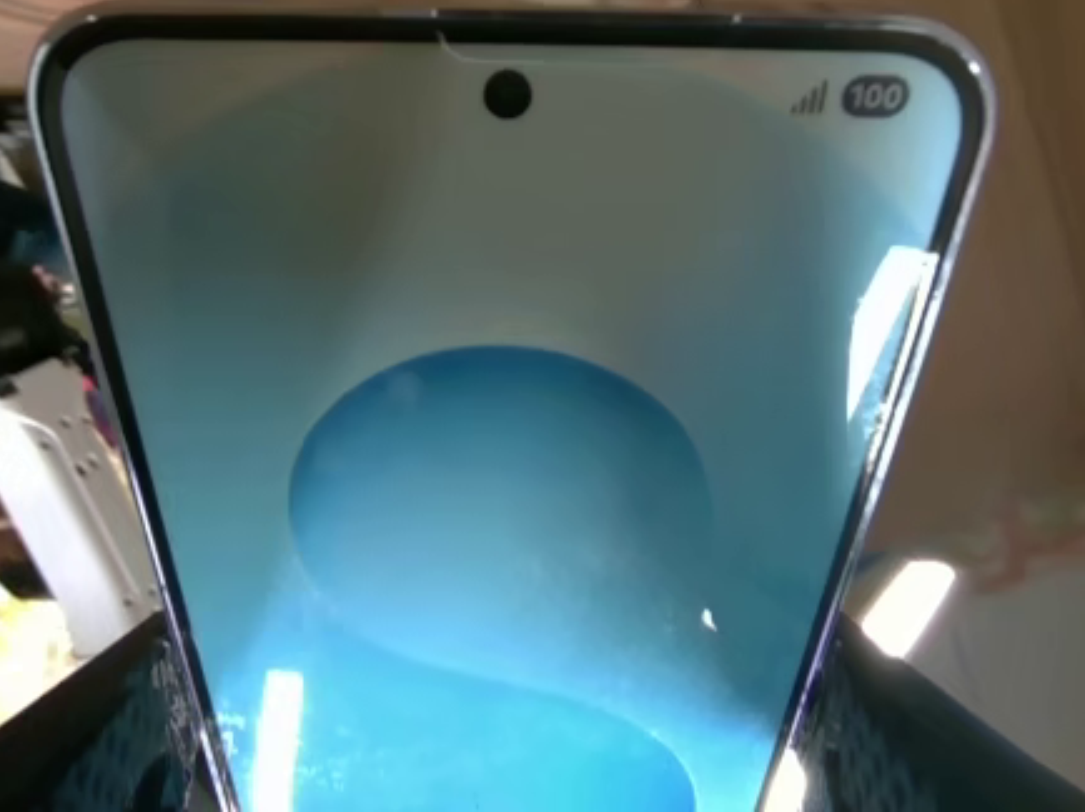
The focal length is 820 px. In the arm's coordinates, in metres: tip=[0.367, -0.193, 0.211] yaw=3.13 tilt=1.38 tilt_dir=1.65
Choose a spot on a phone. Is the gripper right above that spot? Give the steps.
Phone: pixel (512, 256)
Going straight down, the gripper lands at: (496, 650)
Gap right in the picture: about 0.022 m
Gap up in the picture: about 0.014 m
Picture right, in the arm's axes = (cos(yaw), sin(yaw)) = (cos(3.13), sin(3.13)) = (-1.000, 0.012)
Picture up, in the arm's axes = (-sin(yaw), cos(yaw)) = (-0.012, -1.000)
Move = gap right * picture right + gap up * picture up = 0.022 * (-1.000, 0.012) + 0.014 * (-0.012, -1.000) = (-0.022, -0.014) m
Goal = tip + move = (0.367, -0.193) + (-0.022, -0.014) = (0.345, -0.207) m
Distance to move = sqrt((-0.022)^2 + (-0.014)^2) = 0.026 m
Lined up (within 0.02 m)? 0.026 >= 0.02, so no
